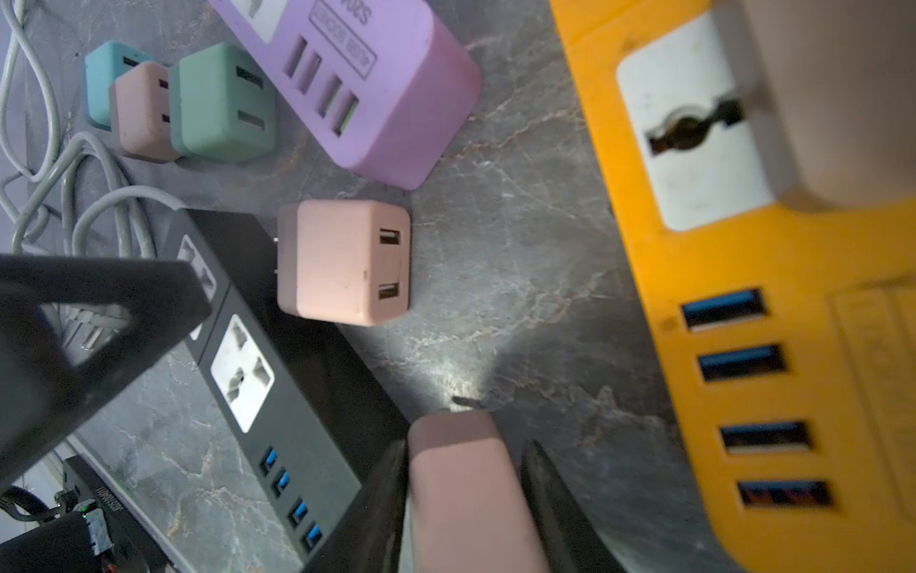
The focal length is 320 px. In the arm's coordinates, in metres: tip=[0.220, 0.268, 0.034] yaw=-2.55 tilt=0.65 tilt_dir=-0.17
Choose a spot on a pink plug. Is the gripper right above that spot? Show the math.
Pink plug: pixel (461, 495)
Where the gripper would land: (490, 426)
Gap right in the picture ≈ 0.012 m, ignoring height (the point only appears left of the landing spot because of the viewpoint)
Gap up in the picture ≈ 0.005 m, ignoring height (the point only appears below the landing spot because of the viewpoint)
Picture right, in the arm's axes = (cos(yaw), sin(yaw)) = (cos(-2.55), sin(-2.55)) = (-0.830, -0.558)
Picture up, in the arm's axes = (-sin(yaw), cos(yaw)) = (0.558, -0.830)
Move = gap right × picture right + gap up × picture up = 0.012 × (-0.830, -0.558) + 0.005 × (0.558, -0.830) = (-0.007, -0.011) m
Goal = tip + move = (0.220, 0.268) + (-0.007, -0.011) = (0.213, 0.257) m
Length of the move = √((-0.007)² + (-0.011)²) = 0.013 m
Lined up (within 0.02 m)? 0.013 < 0.02, so yes
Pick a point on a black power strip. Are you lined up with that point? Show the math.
Black power strip: pixel (277, 397)
Where the gripper would land: (490, 426)
Gap right in the picture ≈ -0.073 m
Gap up in the picture ≈ 0.007 m
Picture right, in the arm's axes = (cos(yaw), sin(yaw)) = (cos(-2.55), sin(-2.55)) = (-0.830, -0.558)
Picture up, in the arm's axes = (-sin(yaw), cos(yaw)) = (0.558, -0.830)
Move = gap right × picture right + gap up × picture up = -0.073 × (-0.830, -0.558) + 0.007 × (0.558, -0.830) = (0.064, 0.035) m
Goal = tip + move = (0.220, 0.268) + (0.064, 0.035) = (0.284, 0.303) m
Length of the move = √(0.064² + 0.035²) = 0.073 m
Lined up (within 0.02 m)? 0.073 ≥ 0.02, so no
